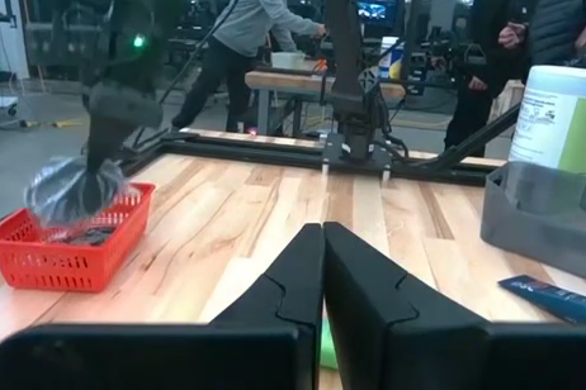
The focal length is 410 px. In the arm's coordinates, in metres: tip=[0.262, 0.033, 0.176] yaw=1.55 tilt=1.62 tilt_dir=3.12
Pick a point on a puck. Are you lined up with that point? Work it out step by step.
Puck: pixel (71, 189)
Where the gripper would land if lowered straight down: below the image
Gap right in the image ≈ -0.210 m
Gap up in the image ≈ 0.262 m
Image right, in the arm's axes = (cos(yaw), sin(yaw)) = (cos(1.55), sin(1.55)) = (0.021, 1.000)
Image up, in the arm's axes = (-sin(yaw), cos(yaw)) = (-1.000, 0.021)
Move = gap right * image right + gap up * image up = -0.210 * (0.021, 1.000) + 0.262 * (-1.000, 0.021) = (-0.266, -0.204) m
New position = tip + move = (0.262, 0.033) + (-0.266, -0.204) = (-0.004, -0.171) m
Length of the move = sqrt((-0.266)^2 + (-0.204)^2) = 0.335 m
Lined up (within 0.02 m)? 0.335 >= 0.02, so no
